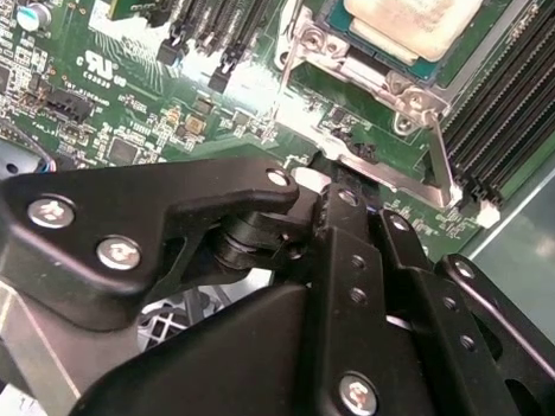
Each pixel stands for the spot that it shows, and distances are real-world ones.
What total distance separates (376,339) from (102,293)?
41mm

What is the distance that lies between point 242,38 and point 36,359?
5.57 inches

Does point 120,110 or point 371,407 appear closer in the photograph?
point 371,407

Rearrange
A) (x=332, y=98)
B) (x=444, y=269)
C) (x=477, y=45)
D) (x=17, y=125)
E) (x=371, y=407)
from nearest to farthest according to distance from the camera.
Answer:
(x=371, y=407)
(x=444, y=269)
(x=477, y=45)
(x=332, y=98)
(x=17, y=125)

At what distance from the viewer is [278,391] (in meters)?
0.066

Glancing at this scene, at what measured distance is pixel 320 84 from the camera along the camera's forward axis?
18.7cm

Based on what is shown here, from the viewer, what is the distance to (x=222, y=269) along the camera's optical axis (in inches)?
4.26

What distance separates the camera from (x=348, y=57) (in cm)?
17.5

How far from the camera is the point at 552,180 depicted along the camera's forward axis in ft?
0.627

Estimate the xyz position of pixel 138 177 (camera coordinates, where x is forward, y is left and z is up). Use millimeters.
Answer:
(89, 26, 6)

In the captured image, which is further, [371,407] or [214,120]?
[214,120]

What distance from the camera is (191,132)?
0.203 m

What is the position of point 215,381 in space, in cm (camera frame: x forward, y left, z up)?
(6.3, 0.8, -2.3)

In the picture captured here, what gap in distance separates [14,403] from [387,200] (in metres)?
0.179

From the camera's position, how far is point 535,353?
0.095 m

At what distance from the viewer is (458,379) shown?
7.3 cm

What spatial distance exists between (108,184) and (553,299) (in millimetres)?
158

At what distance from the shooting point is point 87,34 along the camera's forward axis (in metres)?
0.186

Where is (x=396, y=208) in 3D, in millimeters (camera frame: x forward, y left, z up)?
(216, -55, 0)

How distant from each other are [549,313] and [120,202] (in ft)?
0.509

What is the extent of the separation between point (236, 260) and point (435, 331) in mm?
47

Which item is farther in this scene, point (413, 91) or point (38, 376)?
point (413, 91)

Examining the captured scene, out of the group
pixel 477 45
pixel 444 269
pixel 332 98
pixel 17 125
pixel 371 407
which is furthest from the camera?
pixel 17 125
